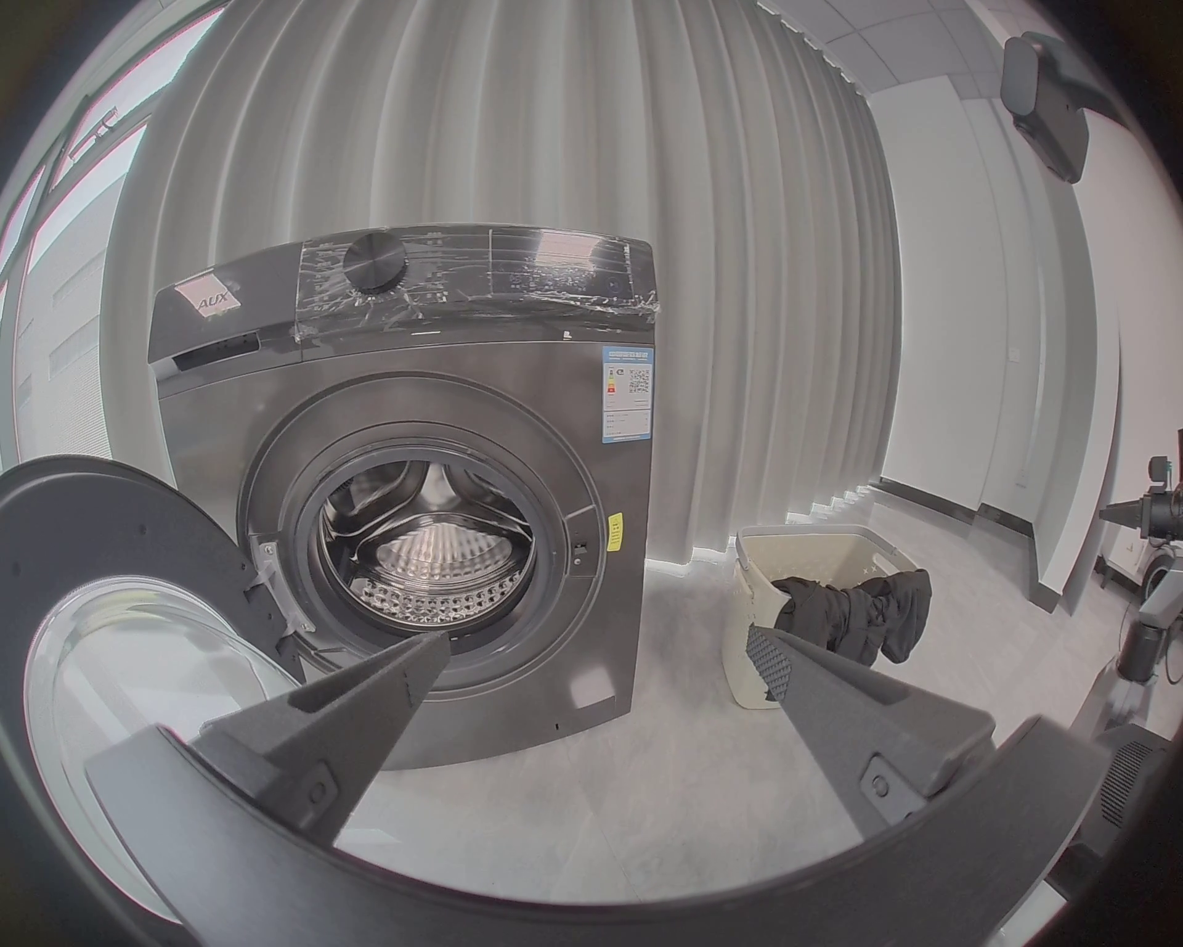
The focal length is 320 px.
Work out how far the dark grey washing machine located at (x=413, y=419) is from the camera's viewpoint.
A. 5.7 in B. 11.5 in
B
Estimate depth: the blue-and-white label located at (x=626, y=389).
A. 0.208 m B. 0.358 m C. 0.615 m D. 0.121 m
B
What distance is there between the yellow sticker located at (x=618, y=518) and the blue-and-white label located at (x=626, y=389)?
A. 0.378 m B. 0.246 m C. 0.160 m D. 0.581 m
C
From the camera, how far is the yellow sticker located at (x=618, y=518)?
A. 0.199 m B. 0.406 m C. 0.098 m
B
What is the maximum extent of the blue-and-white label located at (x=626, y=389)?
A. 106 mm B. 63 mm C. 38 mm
A
